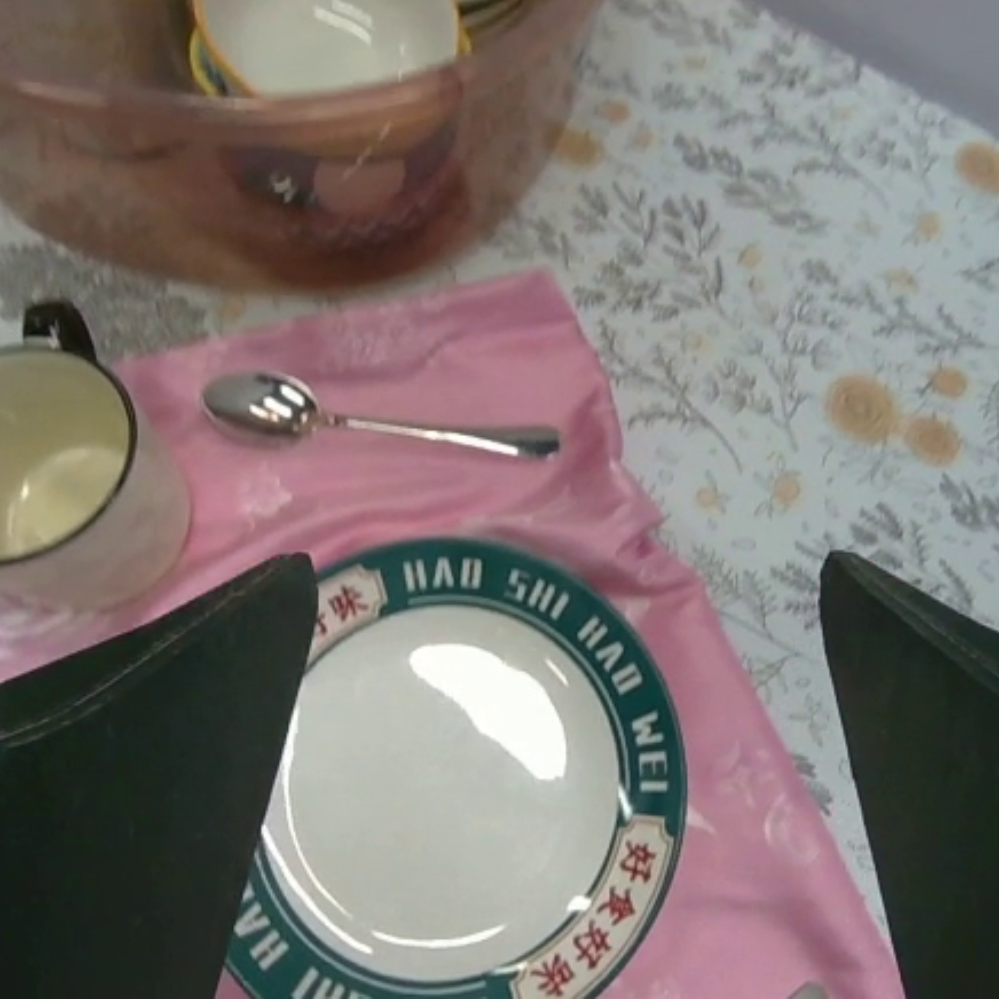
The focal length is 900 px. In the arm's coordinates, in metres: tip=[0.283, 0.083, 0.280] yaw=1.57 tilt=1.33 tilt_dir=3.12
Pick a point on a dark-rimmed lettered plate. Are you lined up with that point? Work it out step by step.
Dark-rimmed lettered plate: pixel (463, 789)
Spot straight below the gripper: (506, 769)
Gap right in the image ~ -0.017 m
Gap up in the image ~ -0.008 m
Image right, in the arm's axes = (cos(yaw), sin(yaw)) = (cos(1.57), sin(1.57)) = (0.001, 1.000)
Image up, in the arm's axes = (-sin(yaw), cos(yaw)) = (-1.000, 0.001)
Move = gap right * image right + gap up * image up = -0.017 * (0.001, 1.000) + (-0.008) * (-1.000, 0.001) = (0.008, -0.017) m
Target = tip + move = (0.283, 0.083) + (0.008, -0.017) = (0.291, 0.066) m
Length of the move = sqrt(0.008**2 + (-0.017)**2) = 0.019 m
Lined up (within 0.02 m)? 0.019 < 0.02, so yes
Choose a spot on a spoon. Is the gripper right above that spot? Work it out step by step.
Spoon: pixel (372, 425)
Spot straight below the gripper: (506, 769)
Gap right in the image ~ -0.071 m
Gap up in the image ~ 0.157 m
Image right, in the arm's axes = (cos(yaw), sin(yaw)) = (cos(1.57), sin(1.57)) = (0.001, 1.000)
Image up, in the arm's axes = (-sin(yaw), cos(yaw)) = (-1.000, 0.001)
Move = gap right * image right + gap up * image up = -0.071 * (0.001, 1.000) + 0.157 * (-1.000, 0.001) = (-0.157, -0.071) m
Target = tip + move = (0.283, 0.083) + (-0.157, -0.071) = (0.126, 0.012) m
Length of the move = sqrt((-0.157)**2 + (-0.071)**2) = 0.172 m
Lined up (within 0.02 m)? 0.172 >= 0.02, so no
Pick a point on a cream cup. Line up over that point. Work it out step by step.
Cream cup: pixel (12, 473)
Spot straight below the gripper: (506, 769)
Gap right in the image ~ -0.220 m
Gap up in the image ~ 0.115 m
Image right, in the arm's axes = (cos(yaw), sin(yaw)) = (cos(1.57), sin(1.57)) = (0.001, 1.000)
Image up, in the arm's axes = (-sin(yaw), cos(yaw)) = (-1.000, 0.001)
Move = gap right * image right + gap up * image up = -0.220 * (0.001, 1.000) + 0.115 * (-1.000, 0.001) = (-0.115, -0.220) m
Target = tip + move = (0.283, 0.083) + (-0.115, -0.220) = (0.168, -0.137) m
Length of the move = sqrt((-0.115)**2 + (-0.220)**2) = 0.248 m
Lined up before the move (within 0.02 m)? 0.248 >= 0.02, so no
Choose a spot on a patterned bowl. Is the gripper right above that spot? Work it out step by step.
Patterned bowl: pixel (321, 3)
Spot straight below the gripper: (506, 769)
Gap right in the image ~ -0.096 m
Gap up in the image ~ 0.297 m
Image right, in the arm's axes = (cos(yaw), sin(yaw)) = (cos(1.57), sin(1.57)) = (0.001, 1.000)
Image up, in the arm's axes = (-sin(yaw), cos(yaw)) = (-1.000, 0.001)
Move = gap right * image right + gap up * image up = -0.096 * (0.001, 1.000) + 0.297 * (-1.000, 0.001) = (-0.297, -0.096) m
Target = tip + move = (0.283, 0.083) + (-0.297, -0.096) = (-0.014, -0.013) m
Length of the move = sqrt((-0.297)**2 + (-0.096)**2) = 0.312 m
Lined up (within 0.02 m)? 0.312 >= 0.02, so no
